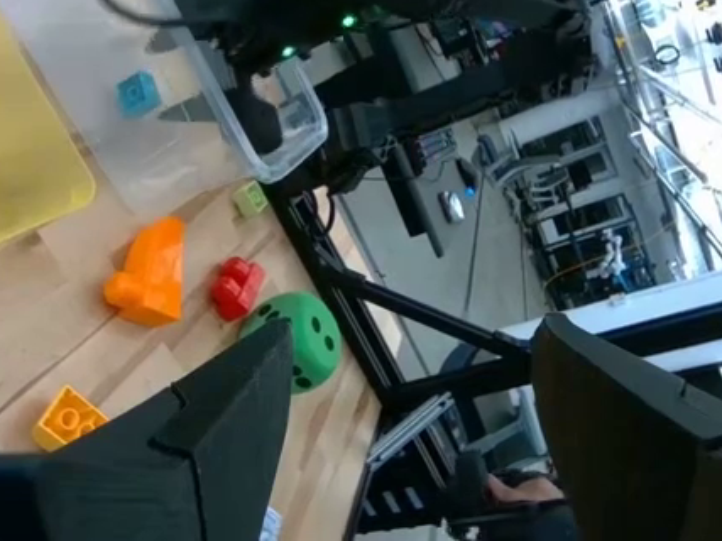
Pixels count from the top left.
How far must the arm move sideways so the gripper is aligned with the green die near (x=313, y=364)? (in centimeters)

5.8 centimeters left

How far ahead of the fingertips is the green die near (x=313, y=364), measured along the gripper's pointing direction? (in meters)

0.367 meters

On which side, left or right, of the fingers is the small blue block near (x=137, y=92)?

left

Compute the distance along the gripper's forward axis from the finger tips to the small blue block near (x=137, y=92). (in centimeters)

35.8 centimeters

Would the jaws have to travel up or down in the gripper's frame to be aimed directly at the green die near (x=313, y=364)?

down

